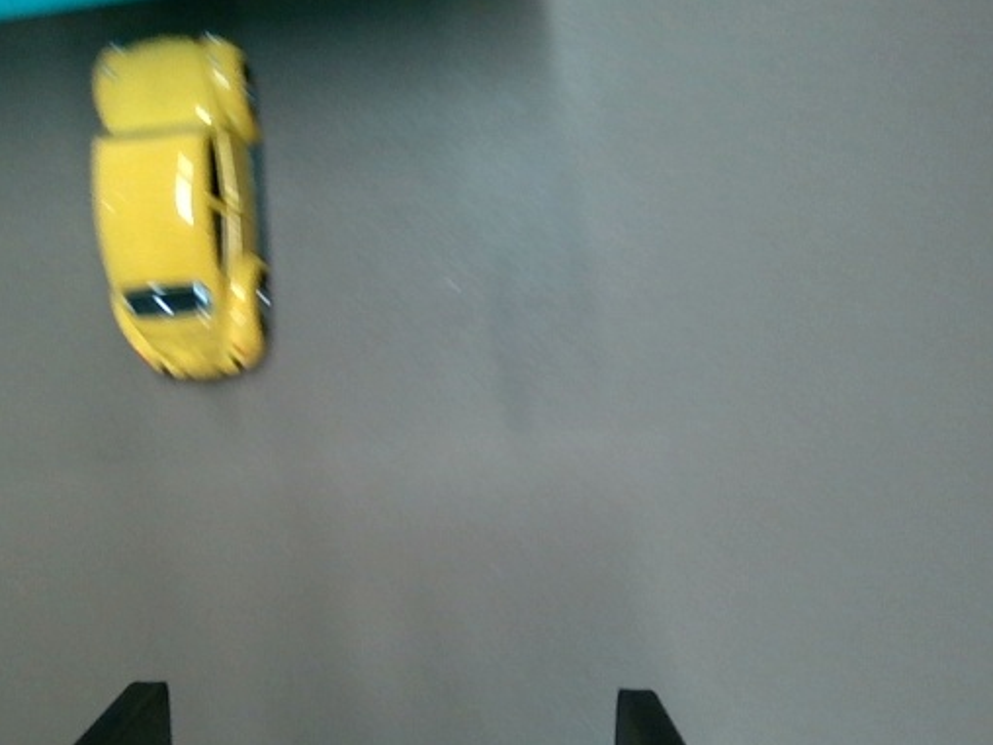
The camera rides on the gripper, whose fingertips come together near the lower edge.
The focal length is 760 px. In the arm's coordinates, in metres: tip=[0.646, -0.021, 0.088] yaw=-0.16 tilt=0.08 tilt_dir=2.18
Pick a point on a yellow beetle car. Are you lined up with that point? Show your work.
Yellow beetle car: pixel (176, 153)
Spot straight below the gripper: (427, 622)
Error right in the image ≈ -0.069 m
Error up in the image ≈ 0.148 m
Image right, in the arm's axes = (cos(yaw), sin(yaw)) = (cos(-0.16), sin(-0.16)) = (0.987, -0.159)
Image up, in the arm's axes = (-sin(yaw), cos(yaw)) = (0.159, 0.987)
Move = error right × image right + error up × image up = -0.069 × (0.987, -0.159) + 0.148 × (0.159, 0.987) = (-0.045, 0.157) m
Goal = tip + move = (0.646, -0.021) + (-0.045, 0.157) = (0.601, 0.136) m
Length of the move = √((-0.045)² + 0.157²) = 0.163 m
Lined up (within 0.02 m)? 0.163 ≥ 0.02, so no
